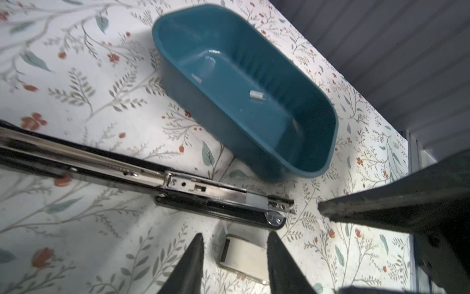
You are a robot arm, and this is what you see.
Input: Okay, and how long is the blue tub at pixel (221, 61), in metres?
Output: 0.239
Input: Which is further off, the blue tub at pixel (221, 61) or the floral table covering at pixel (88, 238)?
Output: blue tub
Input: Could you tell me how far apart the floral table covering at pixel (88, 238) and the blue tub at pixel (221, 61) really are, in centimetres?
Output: 27.2
